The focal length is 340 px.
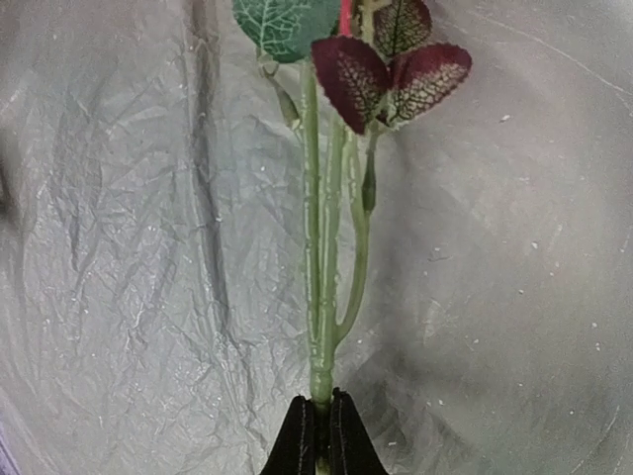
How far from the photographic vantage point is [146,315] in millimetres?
119

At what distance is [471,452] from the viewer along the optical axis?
8.9 centimetres

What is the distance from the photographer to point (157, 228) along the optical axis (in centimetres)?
11.6

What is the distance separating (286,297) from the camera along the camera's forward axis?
10.7 cm

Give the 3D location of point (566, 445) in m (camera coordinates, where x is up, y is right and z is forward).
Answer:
(-0.074, 0.087, 0.080)

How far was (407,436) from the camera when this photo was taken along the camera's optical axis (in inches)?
3.75

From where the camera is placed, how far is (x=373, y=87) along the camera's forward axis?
0.216 ft

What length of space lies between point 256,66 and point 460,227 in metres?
0.086

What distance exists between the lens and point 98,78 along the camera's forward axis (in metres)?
0.111

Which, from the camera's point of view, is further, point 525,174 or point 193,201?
point 193,201

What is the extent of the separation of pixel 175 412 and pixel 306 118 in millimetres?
126

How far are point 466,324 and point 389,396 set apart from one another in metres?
0.033

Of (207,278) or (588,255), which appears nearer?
(588,255)

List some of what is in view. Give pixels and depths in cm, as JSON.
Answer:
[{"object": "green stem", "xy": [322, 297], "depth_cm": 10.0}]

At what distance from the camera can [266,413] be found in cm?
10.9

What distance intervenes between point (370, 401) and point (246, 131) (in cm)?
9.8

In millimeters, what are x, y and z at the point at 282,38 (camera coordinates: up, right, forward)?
(47, -9, 71)
